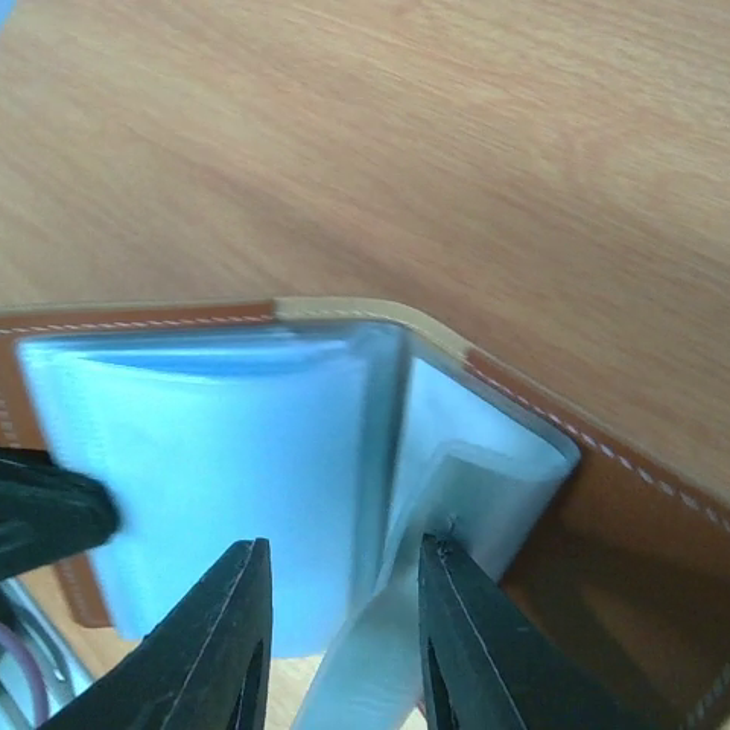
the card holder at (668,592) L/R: right
